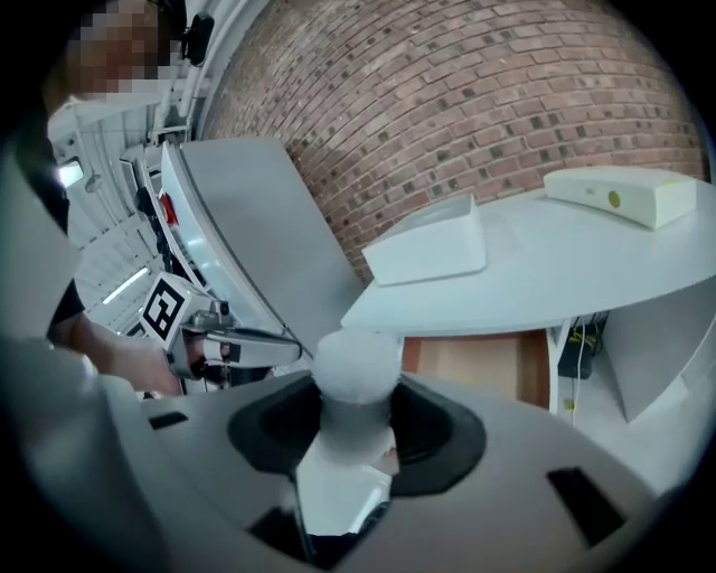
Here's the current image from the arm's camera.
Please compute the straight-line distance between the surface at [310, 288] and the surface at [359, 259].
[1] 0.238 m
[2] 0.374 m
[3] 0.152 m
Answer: 2
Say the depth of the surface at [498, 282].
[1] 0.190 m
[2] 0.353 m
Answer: 1
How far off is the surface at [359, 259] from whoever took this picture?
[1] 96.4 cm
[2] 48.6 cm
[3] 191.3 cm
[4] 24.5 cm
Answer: 1
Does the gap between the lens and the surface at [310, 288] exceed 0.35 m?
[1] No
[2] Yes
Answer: 2
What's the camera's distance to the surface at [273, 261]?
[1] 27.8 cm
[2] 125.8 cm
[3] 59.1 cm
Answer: 3
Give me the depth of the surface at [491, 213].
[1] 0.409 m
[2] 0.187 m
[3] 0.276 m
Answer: 1
